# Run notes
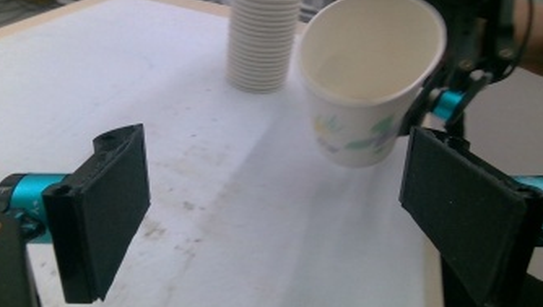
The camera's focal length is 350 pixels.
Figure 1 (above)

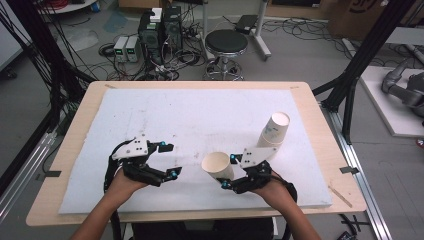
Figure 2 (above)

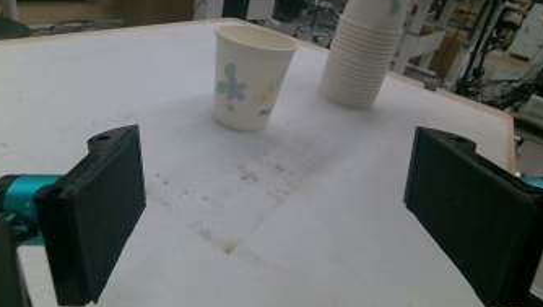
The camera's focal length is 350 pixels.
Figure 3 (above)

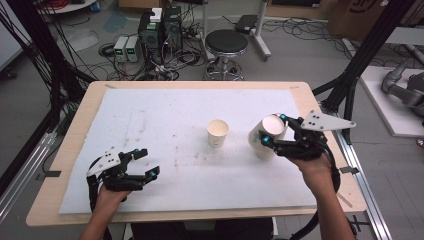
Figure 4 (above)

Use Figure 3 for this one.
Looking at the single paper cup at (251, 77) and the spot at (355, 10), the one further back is the spot at (355, 10).
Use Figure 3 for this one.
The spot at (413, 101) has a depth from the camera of 0.507 metres.
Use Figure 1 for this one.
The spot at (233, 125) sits 0.335 metres from the camera.
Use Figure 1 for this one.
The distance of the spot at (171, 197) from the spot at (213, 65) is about 0.221 metres.
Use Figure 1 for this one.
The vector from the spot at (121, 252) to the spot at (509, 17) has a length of 0.232 metres.
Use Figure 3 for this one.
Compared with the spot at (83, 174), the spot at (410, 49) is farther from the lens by 2.567 metres.
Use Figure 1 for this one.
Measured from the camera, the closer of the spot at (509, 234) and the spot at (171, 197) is the spot at (509, 234).
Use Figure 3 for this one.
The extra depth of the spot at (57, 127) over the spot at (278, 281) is 0.070 metres.
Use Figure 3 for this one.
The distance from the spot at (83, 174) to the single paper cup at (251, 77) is 0.228 metres.
